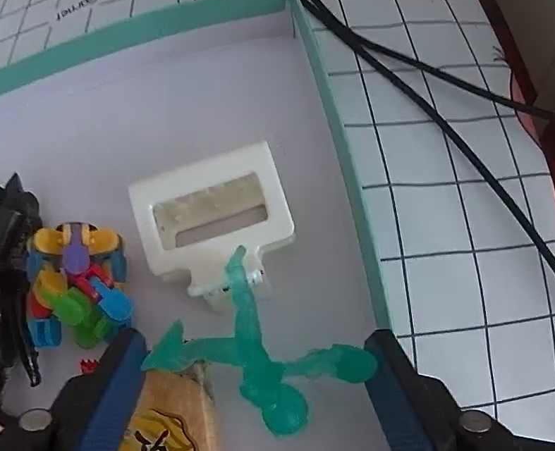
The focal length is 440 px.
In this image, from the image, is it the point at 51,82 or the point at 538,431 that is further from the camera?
the point at 51,82

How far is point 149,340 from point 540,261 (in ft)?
0.540

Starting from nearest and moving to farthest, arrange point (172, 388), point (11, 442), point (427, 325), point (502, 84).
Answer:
point (11, 442) → point (172, 388) → point (427, 325) → point (502, 84)

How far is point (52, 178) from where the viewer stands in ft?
0.644

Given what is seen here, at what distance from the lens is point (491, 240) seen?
0.165m

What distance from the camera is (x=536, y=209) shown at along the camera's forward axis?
166mm

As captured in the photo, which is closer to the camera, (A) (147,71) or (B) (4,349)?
(B) (4,349)

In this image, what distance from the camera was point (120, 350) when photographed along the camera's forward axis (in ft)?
0.322

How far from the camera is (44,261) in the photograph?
13.9 cm

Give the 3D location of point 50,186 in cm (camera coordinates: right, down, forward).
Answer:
(-11.3, -1.9, 19.5)

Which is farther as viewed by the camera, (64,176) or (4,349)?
(64,176)

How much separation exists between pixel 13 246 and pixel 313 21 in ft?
0.593

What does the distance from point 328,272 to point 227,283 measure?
44 millimetres

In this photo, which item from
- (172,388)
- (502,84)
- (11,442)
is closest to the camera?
(11,442)

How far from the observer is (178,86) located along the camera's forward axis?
0.671 ft

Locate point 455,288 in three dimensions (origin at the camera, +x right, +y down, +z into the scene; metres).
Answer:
(0.071, 0.025, 0.161)

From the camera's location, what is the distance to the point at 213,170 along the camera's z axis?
0.492ft

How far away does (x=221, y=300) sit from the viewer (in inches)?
6.01

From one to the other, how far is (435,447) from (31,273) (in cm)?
14.0

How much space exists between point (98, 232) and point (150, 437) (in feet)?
0.244

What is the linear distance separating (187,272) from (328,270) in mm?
55

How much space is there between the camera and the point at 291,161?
0.601 feet

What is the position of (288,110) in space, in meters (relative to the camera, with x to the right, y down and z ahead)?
(0.005, -0.052, 0.192)
